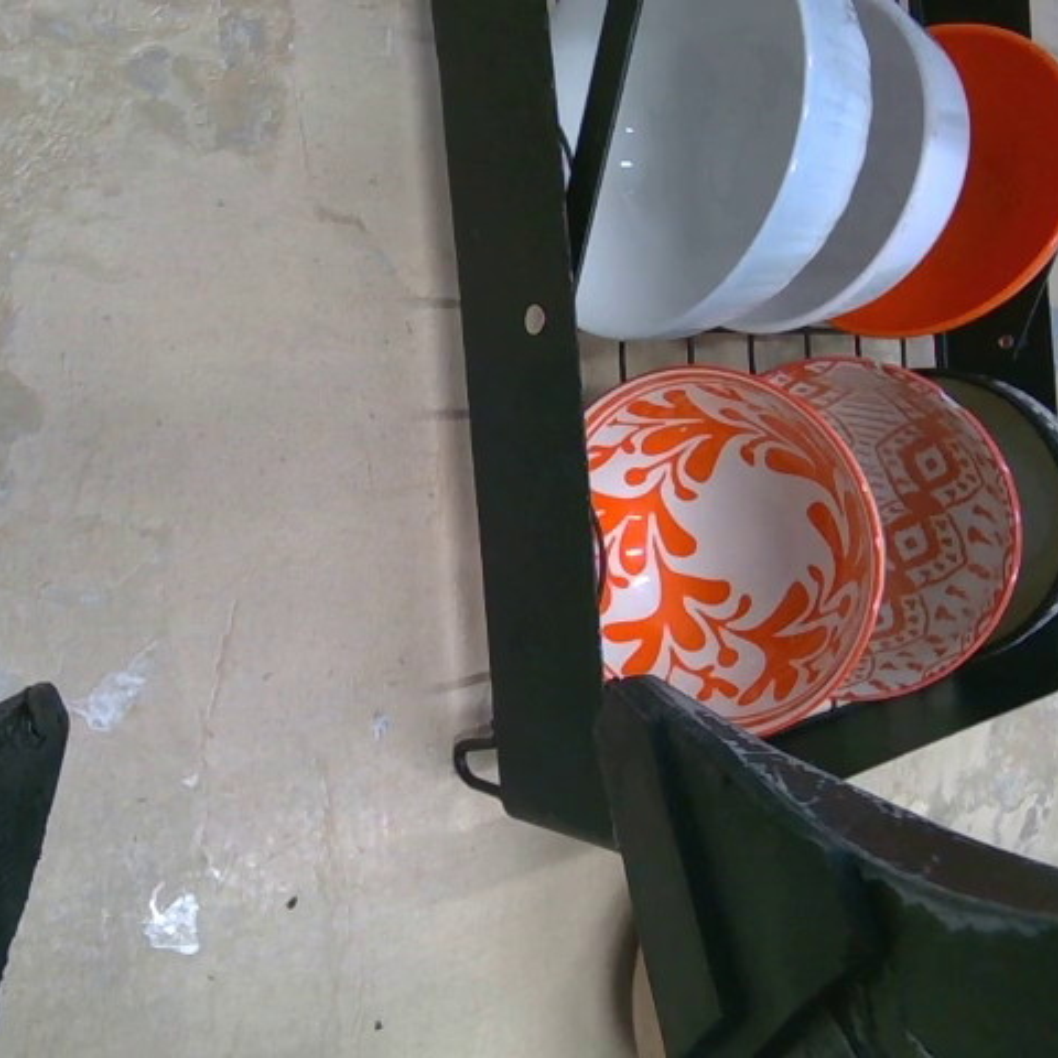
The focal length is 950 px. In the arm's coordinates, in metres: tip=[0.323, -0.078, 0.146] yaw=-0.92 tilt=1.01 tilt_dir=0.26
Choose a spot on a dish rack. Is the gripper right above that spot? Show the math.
Dish rack: pixel (543, 364)
Spot straight below the gripper: (116, 654)
Error right in the image: about 0.100 m
Error up in the image: about 0.081 m
Image right, in the arm's axes = (cos(yaw), sin(yaw)) = (cos(-0.92), sin(-0.92)) = (0.606, -0.796)
Image up, in the arm's axes = (-sin(yaw), cos(yaw)) = (0.796, 0.606)
Move = error right * image right + error up * image up = 0.100 * (0.606, -0.796) + 0.081 * (0.796, 0.606) = (0.125, -0.031) m
New position = tip + move = (0.323, -0.078) + (0.125, -0.031) = (0.448, -0.109) m
Length of the move = sqrt(0.125^2 + (-0.031)^2) = 0.129 m
Lined up (within 0.02 m)? 0.129 >= 0.02, so no
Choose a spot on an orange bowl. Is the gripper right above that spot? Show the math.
Orange bowl: pixel (1028, 155)
Spot straight below the gripper: (116, 654)
Error right in the image: about 0.290 m
Error up in the image: about 0.175 m
Image right, in the arm's axes = (cos(yaw), sin(yaw)) = (cos(-0.92), sin(-0.92)) = (0.606, -0.796)
Image up, in the arm's axes = (-sin(yaw), cos(yaw)) = (0.796, 0.606)
Move = error right * image right + error up * image up = 0.290 * (0.606, -0.796) + 0.175 * (0.796, 0.606) = (0.315, -0.125) m
New position = tip + move = (0.323, -0.078) + (0.315, -0.125) = (0.638, -0.203) m
Length of the move = sqrt(0.315^2 + (-0.125)^2) = 0.339 m
Lined up (within 0.02 m)? 0.339 >= 0.02, so no
